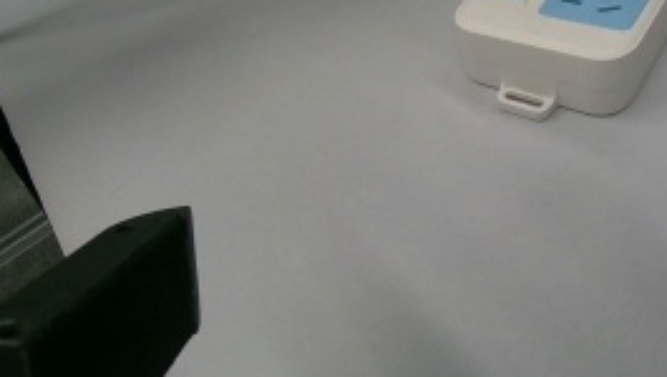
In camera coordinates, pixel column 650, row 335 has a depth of 14.2 cm.
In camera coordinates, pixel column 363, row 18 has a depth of 27.3 cm.
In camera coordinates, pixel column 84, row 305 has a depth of 6.9 cm.
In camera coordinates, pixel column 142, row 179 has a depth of 25.4 cm.
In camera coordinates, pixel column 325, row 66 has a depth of 26.0 cm.
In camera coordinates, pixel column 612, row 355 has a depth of 14.3 cm.
